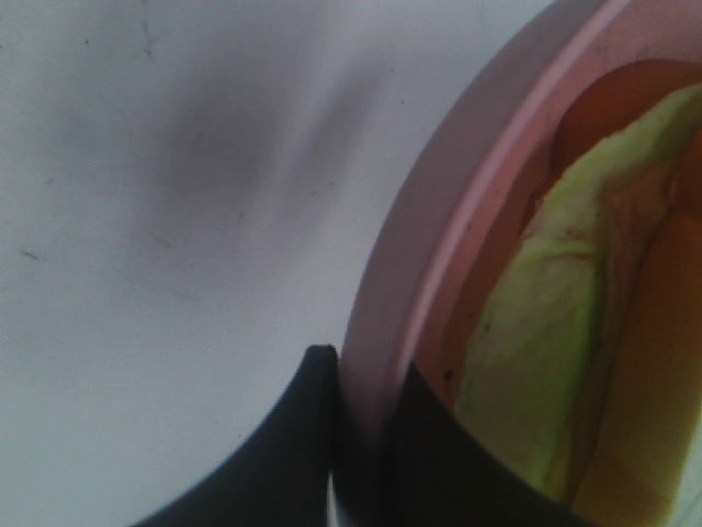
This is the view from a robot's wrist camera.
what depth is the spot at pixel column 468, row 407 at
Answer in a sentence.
The spot at pixel column 468, row 407 sits about 126 millimeters away.

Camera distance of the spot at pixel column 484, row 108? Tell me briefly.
About 89 millimeters from the camera.

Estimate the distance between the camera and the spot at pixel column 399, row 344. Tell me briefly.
About 88 millimeters from the camera.

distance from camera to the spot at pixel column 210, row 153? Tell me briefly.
215 millimeters or so.

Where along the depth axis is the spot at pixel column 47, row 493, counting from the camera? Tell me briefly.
Around 209 millimeters.

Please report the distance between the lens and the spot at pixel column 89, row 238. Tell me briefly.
Close to 197 millimeters.

